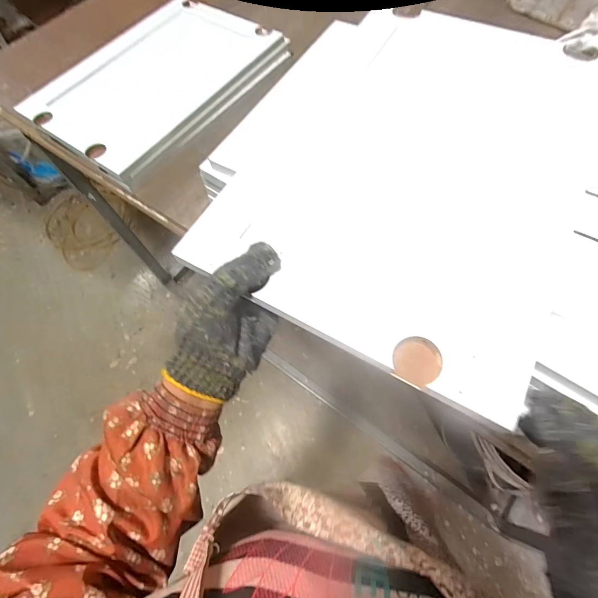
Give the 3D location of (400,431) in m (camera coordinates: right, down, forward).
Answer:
(0.321, 0.422, 1.097)

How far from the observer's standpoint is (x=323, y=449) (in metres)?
1.191

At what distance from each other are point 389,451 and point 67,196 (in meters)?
1.862

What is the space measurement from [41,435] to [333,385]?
111.5cm

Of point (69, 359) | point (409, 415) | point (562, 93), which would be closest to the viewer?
point (562, 93)

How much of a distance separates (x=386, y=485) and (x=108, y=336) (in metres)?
1.267

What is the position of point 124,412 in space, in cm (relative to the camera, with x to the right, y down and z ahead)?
(-13.4, 8.8, 26.3)

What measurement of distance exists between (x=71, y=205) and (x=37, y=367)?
0.821 meters

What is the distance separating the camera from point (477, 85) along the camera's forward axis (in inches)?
15.23

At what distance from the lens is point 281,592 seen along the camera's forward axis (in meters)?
0.199

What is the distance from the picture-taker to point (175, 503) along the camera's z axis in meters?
0.254

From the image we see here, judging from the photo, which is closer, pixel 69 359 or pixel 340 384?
pixel 340 384

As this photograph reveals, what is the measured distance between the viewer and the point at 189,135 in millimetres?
558

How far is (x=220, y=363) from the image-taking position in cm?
25.9

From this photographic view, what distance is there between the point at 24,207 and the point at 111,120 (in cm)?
153.5

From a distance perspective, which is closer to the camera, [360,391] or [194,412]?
[194,412]

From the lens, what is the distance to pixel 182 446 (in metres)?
0.258

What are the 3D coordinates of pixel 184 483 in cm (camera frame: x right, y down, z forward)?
(-8.5, 13.6, 25.3)

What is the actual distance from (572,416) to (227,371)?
0.227m

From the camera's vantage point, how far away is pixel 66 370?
133.2 centimetres

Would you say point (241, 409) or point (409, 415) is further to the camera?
point (241, 409)

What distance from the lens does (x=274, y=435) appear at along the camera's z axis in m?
1.205

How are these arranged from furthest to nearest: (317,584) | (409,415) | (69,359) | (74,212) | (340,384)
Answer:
(74,212)
(69,359)
(340,384)
(409,415)
(317,584)
